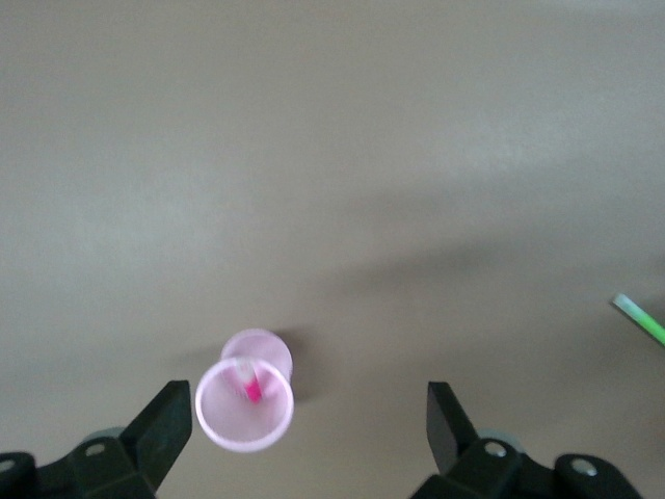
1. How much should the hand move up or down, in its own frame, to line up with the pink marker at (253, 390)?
4.6 inches down
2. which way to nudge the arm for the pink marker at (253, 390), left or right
left
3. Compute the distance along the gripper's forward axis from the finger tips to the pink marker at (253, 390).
11.0 inches
